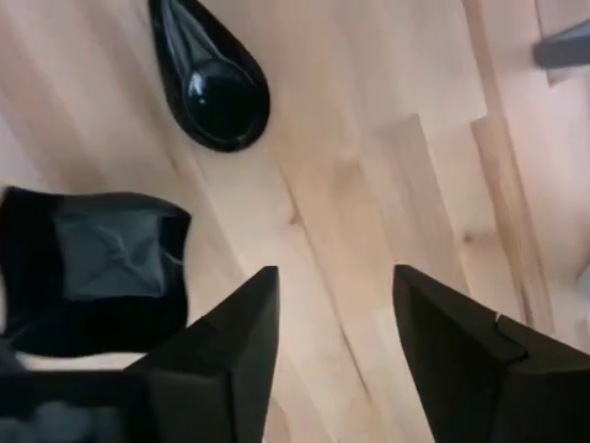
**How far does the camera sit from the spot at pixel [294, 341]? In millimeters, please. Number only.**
266

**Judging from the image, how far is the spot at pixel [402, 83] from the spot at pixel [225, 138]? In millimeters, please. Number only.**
106

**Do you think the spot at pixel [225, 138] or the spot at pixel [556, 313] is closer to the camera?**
spot at pixel [225, 138]

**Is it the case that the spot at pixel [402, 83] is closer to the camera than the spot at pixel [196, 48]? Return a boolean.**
False

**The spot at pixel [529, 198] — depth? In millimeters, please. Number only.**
264

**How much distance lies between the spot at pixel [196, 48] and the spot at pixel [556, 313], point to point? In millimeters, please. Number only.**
309

